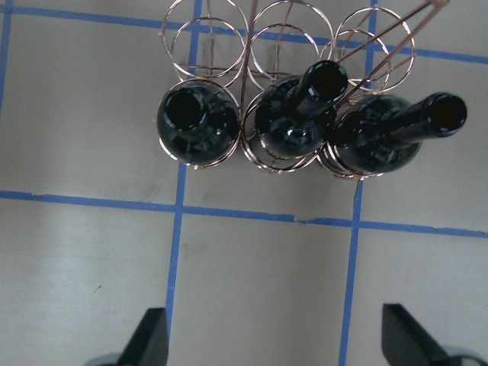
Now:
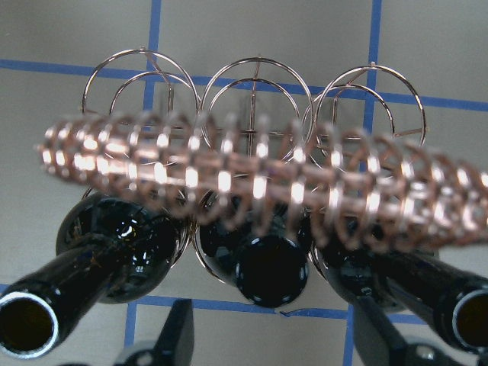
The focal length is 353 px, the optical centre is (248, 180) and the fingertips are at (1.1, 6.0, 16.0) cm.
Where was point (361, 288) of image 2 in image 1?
[371, 152]
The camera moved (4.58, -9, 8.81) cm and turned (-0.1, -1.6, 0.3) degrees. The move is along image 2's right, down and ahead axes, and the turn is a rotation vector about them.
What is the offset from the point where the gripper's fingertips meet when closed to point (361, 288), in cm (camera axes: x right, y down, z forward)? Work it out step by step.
Match in image 1: (371, 152)
Lens distortion: small
Without the rotation = (371, 152) rotated by (0.1, 1.6, -0.3) degrees = (382, 150)
Disparity in y = 150 - 288 = -138 px
Pixels from centre = 150 - 180 = -30 px
Depth = (focal length · move down - pixels from centre · move ahead) / disparity = (353 · (-9) - (-30) · 8.81) / (-138) = (-3177 - (-264.3)) / (-138) = -2912.7 / (-138) = 21.1 cm
Right of the camera = (x - centre x) · depth / focal length = (361 - 248) · 21.1 / 353 = 6.8 cm
Down from the camera = (y - centre y) · depth / focal length = (288 - 180) · 21.1 / 353 = 6.5 cm
From the fingertips = (right, down, depth) - fingertips = (6.8, 6.5, 21.1) - (1.1, 6.0, 16.0) = (5.7, 0.5, 5.1) cm
Is that point where the fingertips would close? no
